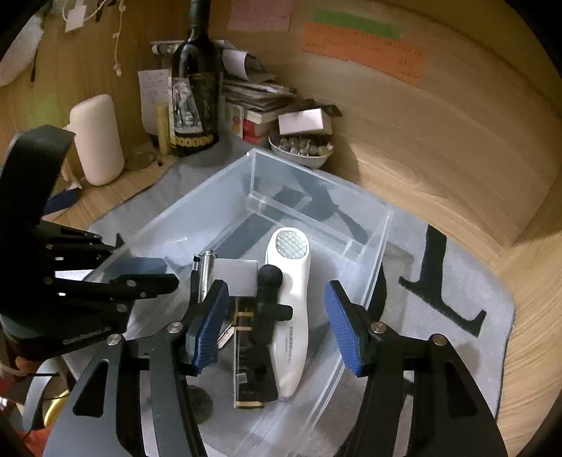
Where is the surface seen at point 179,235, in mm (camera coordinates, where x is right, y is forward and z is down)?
(-84, 176, 1)

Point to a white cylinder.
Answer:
(98,137)

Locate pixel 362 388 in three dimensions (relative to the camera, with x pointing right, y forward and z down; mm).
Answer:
(76, 142, 135)

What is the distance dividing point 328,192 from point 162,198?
0.216 meters

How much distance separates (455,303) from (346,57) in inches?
15.87

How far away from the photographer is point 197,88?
0.746ft

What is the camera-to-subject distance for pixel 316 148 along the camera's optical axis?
31.3cm

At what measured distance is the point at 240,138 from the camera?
33.1cm

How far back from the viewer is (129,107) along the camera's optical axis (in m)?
0.303

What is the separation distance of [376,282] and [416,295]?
59 millimetres

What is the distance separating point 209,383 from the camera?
13.5 cm

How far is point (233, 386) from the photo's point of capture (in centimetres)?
13.7

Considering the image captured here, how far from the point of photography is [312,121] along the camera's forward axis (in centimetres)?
29.1

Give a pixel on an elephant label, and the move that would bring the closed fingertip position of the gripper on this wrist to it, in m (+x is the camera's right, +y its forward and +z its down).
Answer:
[190, 100], offset (-0.117, 0.109, -0.217)

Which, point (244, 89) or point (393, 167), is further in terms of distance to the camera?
point (393, 167)

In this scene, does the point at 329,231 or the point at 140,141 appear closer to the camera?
the point at 329,231

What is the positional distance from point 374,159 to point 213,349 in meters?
0.374

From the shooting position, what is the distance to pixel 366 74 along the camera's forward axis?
256mm

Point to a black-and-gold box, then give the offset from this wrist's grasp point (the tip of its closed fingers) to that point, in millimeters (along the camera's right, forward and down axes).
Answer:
(246, 359), offset (-22, 8, 54)

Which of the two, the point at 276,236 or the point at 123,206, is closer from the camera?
the point at 276,236
